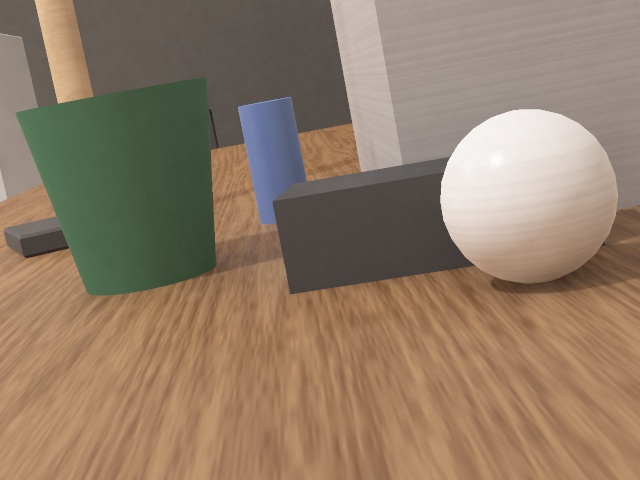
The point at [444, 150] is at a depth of 0.433 m.
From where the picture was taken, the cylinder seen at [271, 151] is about 0.590 m away.
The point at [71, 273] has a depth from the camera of 0.551 m.
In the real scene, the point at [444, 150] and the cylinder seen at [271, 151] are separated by 0.177 m, point to point.
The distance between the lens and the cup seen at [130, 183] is 0.444 m.
